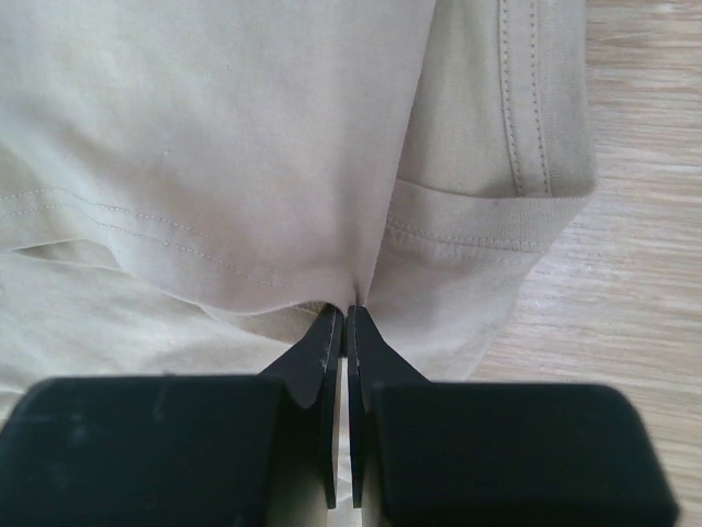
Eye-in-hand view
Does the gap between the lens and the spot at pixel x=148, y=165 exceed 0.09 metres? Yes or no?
yes

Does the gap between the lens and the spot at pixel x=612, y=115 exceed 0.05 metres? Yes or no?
yes

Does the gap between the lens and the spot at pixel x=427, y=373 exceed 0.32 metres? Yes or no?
no

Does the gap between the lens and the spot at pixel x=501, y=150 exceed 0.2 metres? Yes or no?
no

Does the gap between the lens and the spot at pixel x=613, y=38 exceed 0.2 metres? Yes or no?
no

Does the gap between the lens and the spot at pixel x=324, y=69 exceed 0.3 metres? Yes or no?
no

